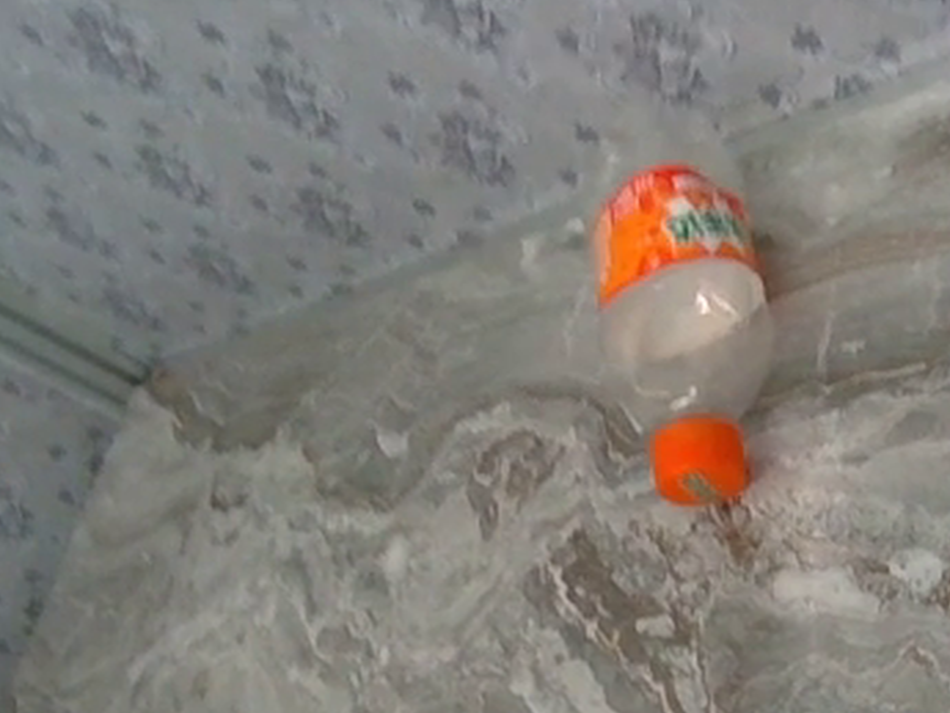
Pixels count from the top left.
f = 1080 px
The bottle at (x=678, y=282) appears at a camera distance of 0.357 m.
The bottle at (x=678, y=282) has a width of 0.056 m.
